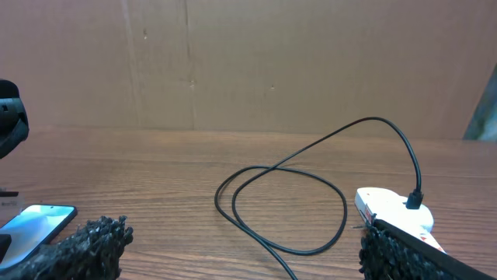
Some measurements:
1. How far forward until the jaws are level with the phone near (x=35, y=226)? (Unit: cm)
17.6 centimeters.
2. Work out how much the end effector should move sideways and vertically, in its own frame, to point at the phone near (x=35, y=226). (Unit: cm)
27.8 centimeters left, then 16.9 centimeters down.
